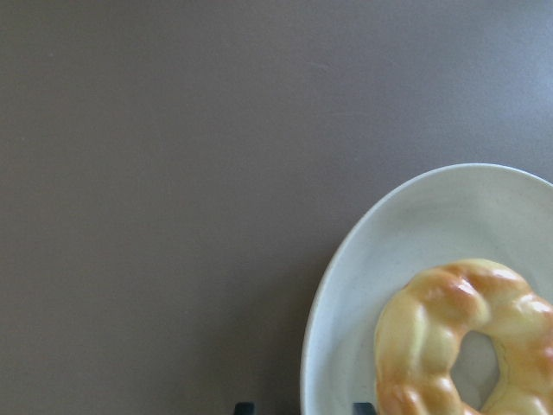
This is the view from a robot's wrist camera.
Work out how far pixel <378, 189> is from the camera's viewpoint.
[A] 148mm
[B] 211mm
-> B
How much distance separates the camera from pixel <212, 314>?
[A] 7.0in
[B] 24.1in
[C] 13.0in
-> A
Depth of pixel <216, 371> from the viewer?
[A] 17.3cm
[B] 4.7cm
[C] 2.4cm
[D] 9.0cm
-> A
